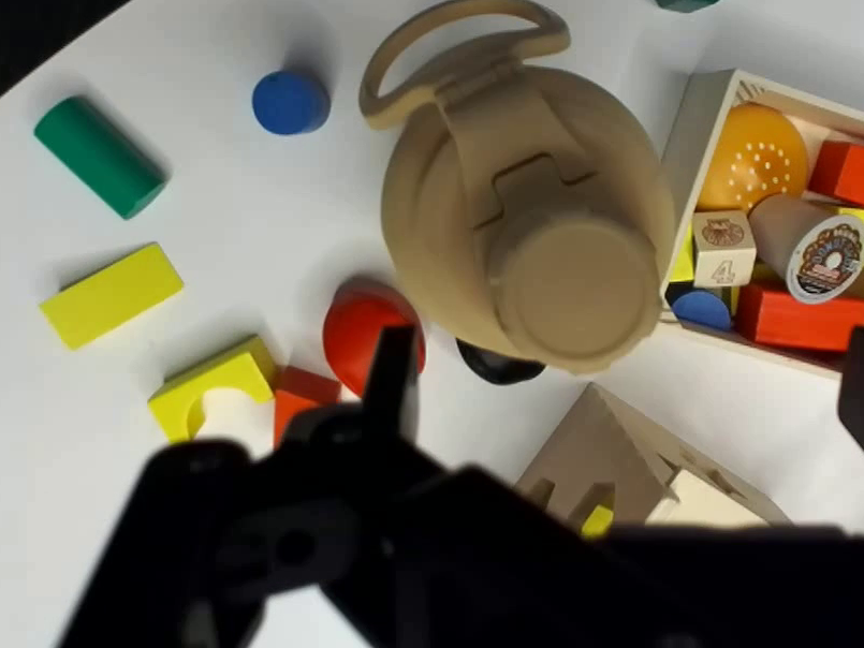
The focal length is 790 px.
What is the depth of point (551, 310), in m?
0.182
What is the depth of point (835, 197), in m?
0.436
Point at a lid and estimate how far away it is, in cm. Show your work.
Position in the image: (582, 289)
Endpoints: (493, 291), (656, 291)
Span in the image = 656 - 493 = 163 px
True span ~ 3.8 cm
Distance = focal length * true span / span in the image = 790 * 3.8 / 163 = 18.4 cm
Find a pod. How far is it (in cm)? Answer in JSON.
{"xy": [832, 256], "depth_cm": 39.9}
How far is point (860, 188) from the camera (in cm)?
42.3
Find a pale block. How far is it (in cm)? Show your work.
Position in the image: (725, 250)
Endpoints: (723, 210), (725, 286)
Span in the image = sqrt((725 - 723)**2 + (286 - 210)**2) = 76 px
True span ~ 4.1 cm
Distance = focal length * true span / span in the image = 790 * 4.1 / 76 = 42.6 cm
